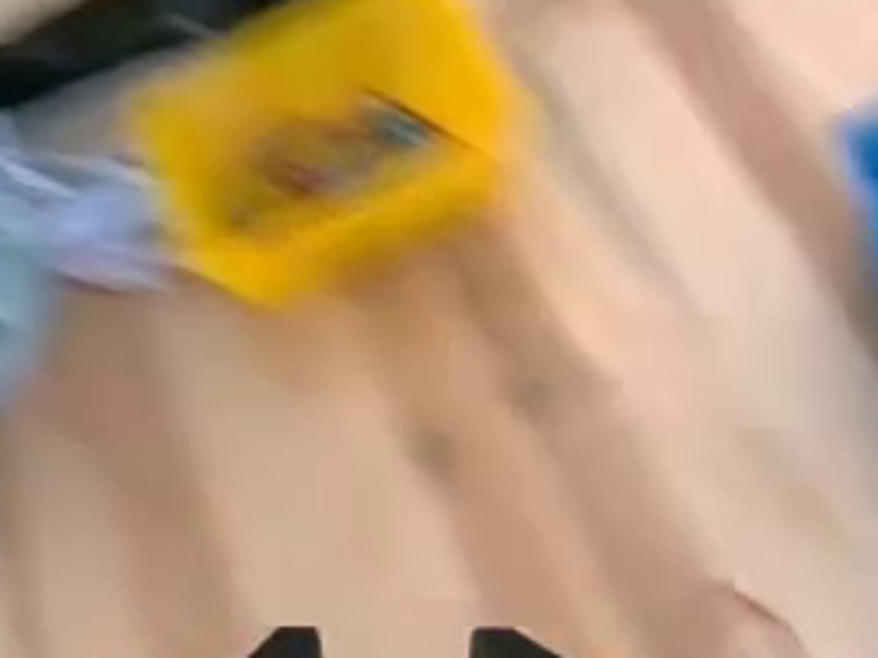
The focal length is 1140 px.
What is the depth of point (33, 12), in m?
0.657
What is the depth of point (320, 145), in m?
0.543
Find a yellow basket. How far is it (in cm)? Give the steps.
Position in the image: (369, 50)
Edges: (166, 215), (491, 52)
Span in the image = √((491 - 166)² + (215 - 52)²) = 364 px
Physical span ≈ 15.6 cm
Distance from the camera = focal length × physical span / span in the image = 1140 × 15.6 / 364 = 48.9 cm
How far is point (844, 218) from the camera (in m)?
0.456
